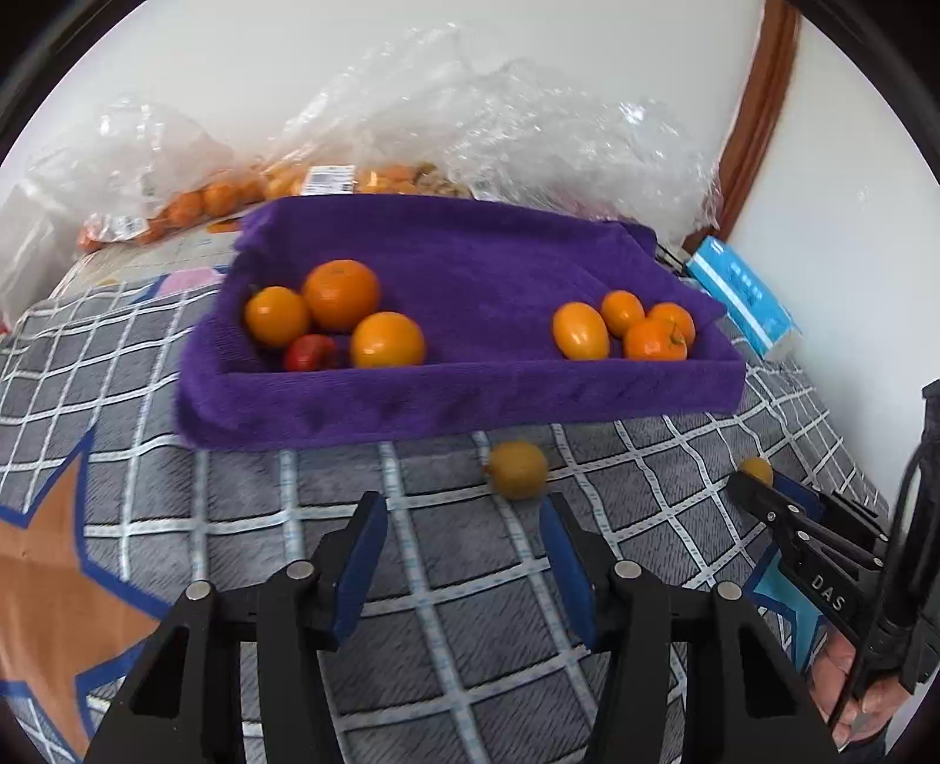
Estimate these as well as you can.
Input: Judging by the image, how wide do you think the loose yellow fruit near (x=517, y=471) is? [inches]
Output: 1.0 in
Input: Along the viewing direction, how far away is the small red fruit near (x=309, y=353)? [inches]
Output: 5.7 in
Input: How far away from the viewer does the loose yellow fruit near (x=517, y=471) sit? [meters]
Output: 0.136 m
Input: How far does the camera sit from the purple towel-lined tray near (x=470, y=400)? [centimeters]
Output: 14.6 cm
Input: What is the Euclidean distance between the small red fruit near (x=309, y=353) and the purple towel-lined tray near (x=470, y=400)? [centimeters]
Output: 7.2 cm
